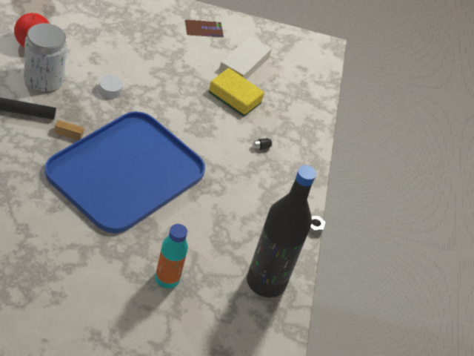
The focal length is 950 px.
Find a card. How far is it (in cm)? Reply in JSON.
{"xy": [204, 28], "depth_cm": 218.0}
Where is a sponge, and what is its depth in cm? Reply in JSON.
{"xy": [236, 92], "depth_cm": 200.9}
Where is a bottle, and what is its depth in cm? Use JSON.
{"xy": [282, 238], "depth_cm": 159.1}
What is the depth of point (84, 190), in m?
1.794
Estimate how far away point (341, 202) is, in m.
2.897
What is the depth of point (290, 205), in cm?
156.1
